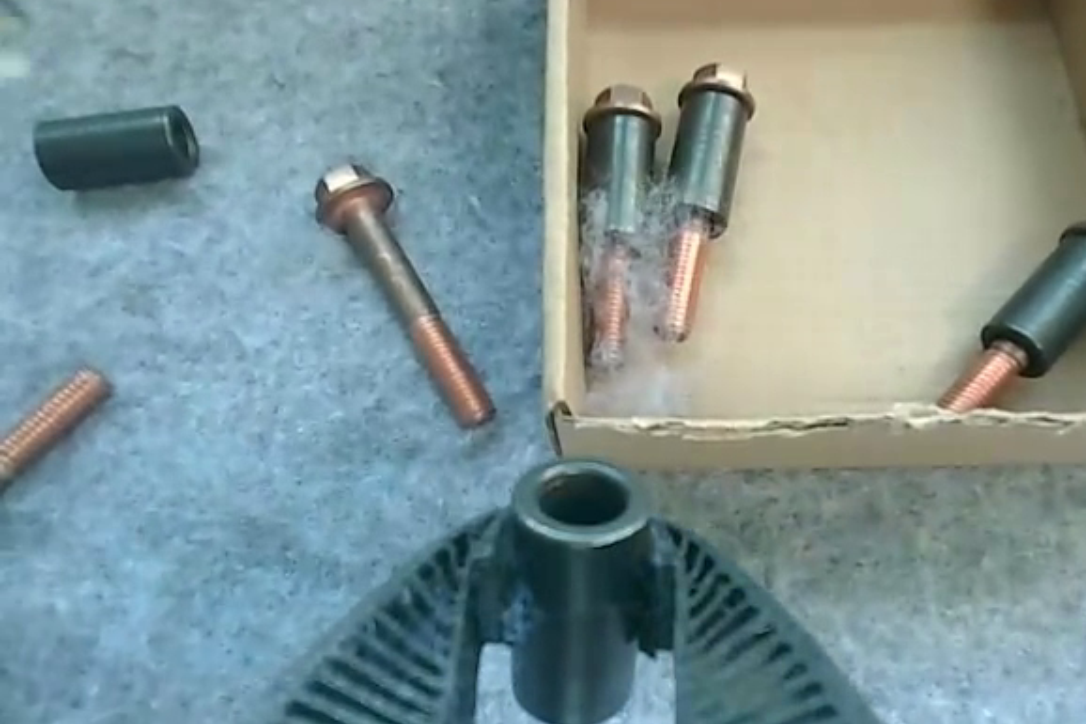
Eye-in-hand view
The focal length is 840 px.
For my lab report, what is the width of the loose black sleeve at column 119, row 147? I need it in mm.
18 millimeters
Okay, the loose black sleeve at column 119, row 147 versus the upright black sleeve at column 579, row 593: which one's closer to the camera?
the upright black sleeve
how far apart the upright black sleeve at column 579, row 593 and the cardboard box at column 808, row 424
I need it in mm.
66 millimeters
